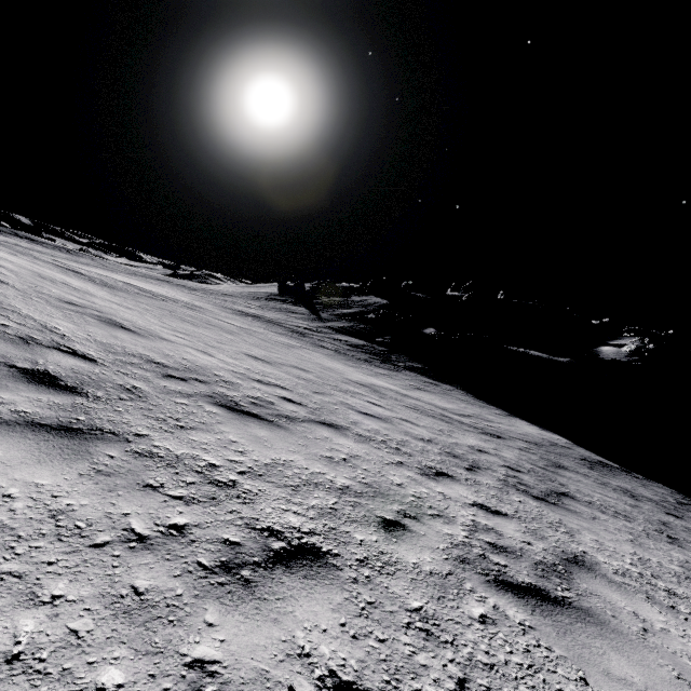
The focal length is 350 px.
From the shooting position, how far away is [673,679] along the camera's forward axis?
2.73 m

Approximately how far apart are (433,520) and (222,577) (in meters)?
2.72

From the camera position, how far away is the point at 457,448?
8.70 metres

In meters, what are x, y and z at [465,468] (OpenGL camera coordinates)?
(2.48, -2.53, -7.12)

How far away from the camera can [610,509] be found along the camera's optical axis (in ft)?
26.8

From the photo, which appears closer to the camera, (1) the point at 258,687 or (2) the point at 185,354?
(1) the point at 258,687

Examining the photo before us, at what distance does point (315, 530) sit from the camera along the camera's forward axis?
9.64ft

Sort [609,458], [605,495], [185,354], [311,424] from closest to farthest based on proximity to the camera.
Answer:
[311,424]
[185,354]
[605,495]
[609,458]

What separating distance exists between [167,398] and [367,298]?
4525 cm

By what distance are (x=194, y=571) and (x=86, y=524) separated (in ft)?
2.33

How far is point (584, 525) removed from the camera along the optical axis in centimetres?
615

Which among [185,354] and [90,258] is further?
[90,258]

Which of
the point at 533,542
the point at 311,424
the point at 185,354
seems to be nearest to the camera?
the point at 533,542

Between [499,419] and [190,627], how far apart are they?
1768 cm

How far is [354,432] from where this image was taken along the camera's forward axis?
6.70 metres

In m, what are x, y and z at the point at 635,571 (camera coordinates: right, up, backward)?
(4.03, -3.15, -4.81)

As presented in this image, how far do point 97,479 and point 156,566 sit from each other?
94 cm

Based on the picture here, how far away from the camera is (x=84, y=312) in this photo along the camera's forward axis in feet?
24.4

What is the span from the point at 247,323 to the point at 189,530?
20.8 meters

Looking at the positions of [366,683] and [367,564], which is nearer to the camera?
[366,683]

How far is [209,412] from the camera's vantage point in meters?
4.79

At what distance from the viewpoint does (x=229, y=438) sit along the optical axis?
13.7ft

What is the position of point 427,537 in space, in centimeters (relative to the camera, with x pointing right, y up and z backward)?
(84, -199, -358)
